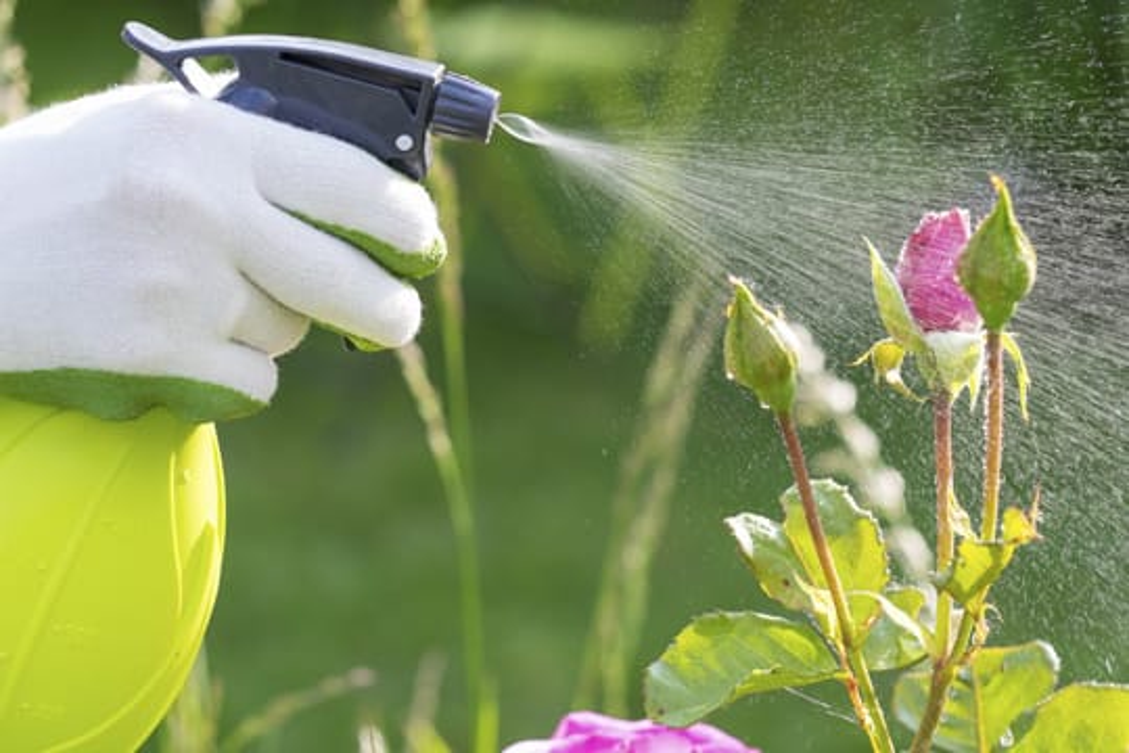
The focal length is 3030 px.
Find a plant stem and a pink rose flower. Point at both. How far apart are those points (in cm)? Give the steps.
Plant stem: at (943, 513), depth ≈ 83.2 cm
Pink rose flower: at (937, 275), depth ≈ 82.3 cm
Gap across the image ≈ 6.5 cm
Depth gap = 83.2 − 82.3 = 0.9 cm
Straight-line distance = √(gap across the image² + depth gap²) = √(6.5² + 0.9²) = 6.6 cm
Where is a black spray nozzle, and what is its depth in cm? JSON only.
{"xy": [339, 88], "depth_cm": 92.3}
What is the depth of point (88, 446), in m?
0.929
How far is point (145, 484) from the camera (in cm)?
93.4
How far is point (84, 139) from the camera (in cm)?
91.3
